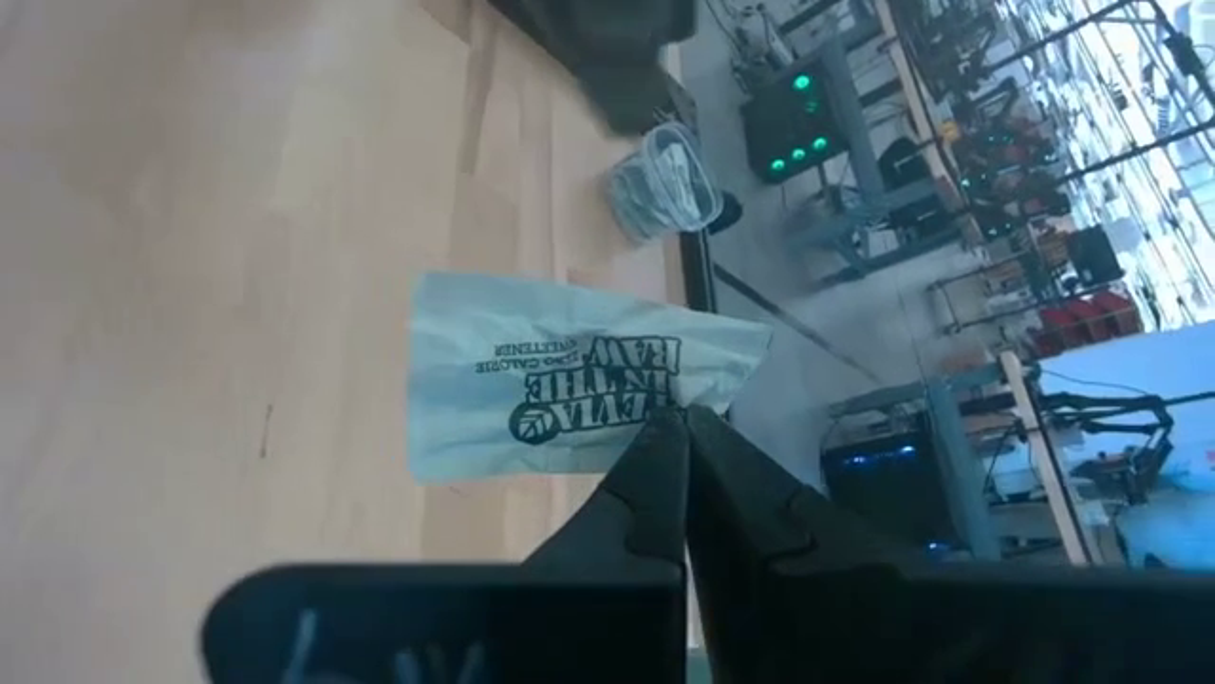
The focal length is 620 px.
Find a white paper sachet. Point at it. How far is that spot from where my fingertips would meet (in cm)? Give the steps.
Where the fingertips would meet: pixel (664, 445), depth ≈ 10.9 cm
White paper sachet: pixel (551, 361), depth ≈ 11.2 cm
Forward = object depth - fingertip depth = 11.2 - 10.9 = 0.3 cm
Right of the fingertips ≈ -2.0 cm
Down from the fingertips ≈ -1.5 cm
Distance = √(forward² + right² + down²) = √(0.3² + (-2.0)² + (-1.5)²) = 2.5 cm
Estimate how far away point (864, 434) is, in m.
2.726
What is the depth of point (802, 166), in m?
3.196
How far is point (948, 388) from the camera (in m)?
2.767
